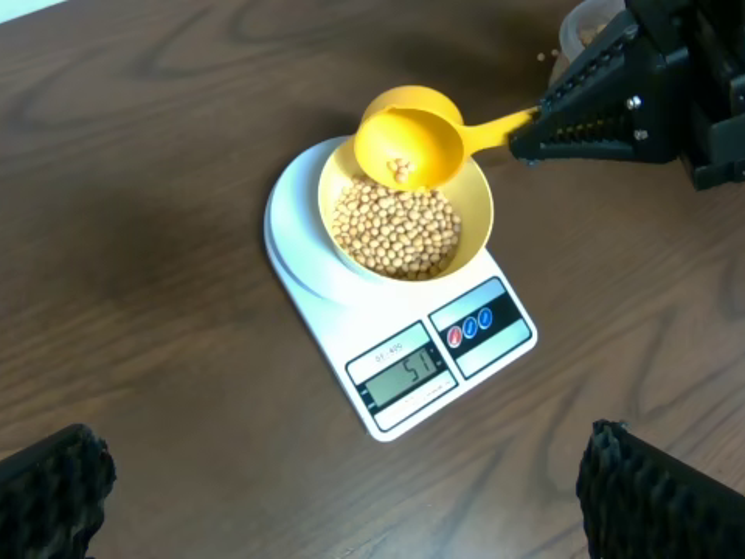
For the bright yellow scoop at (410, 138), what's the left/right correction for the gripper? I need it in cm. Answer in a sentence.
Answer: The left/right displacement of the bright yellow scoop at (410, 138) relative to the tool tip is 3.6cm right.
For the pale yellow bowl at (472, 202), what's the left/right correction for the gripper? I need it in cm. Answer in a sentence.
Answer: The left/right displacement of the pale yellow bowl at (472, 202) relative to the tool tip is 8.8cm right.
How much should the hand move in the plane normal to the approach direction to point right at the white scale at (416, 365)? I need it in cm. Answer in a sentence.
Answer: The sideways and vertical offset from the gripper's axis to the white scale at (416, 365) is 4.9cm right and 14.6cm down.
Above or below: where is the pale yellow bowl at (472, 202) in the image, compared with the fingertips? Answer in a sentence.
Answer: The pale yellow bowl at (472, 202) appears above the fingertips in the image.
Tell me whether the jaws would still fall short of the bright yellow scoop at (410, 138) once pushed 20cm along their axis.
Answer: Yes
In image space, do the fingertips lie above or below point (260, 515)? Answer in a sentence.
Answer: The fingertips appear above point (260, 515) in the photo.
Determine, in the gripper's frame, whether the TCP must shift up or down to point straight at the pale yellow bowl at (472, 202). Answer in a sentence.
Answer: In the gripper frame, pointing straight at the pale yellow bowl at (472, 202) requires the gripper to move down.
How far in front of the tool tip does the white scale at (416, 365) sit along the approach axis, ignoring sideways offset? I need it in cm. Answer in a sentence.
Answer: For the fingertips to be even with the white scale at (416, 365), the arm must advance 23.3cm.
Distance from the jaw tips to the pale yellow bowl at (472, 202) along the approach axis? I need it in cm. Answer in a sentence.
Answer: The fingertips would draw level with the pale yellow bowl at (472, 202) after a forward move of 28.0cm.
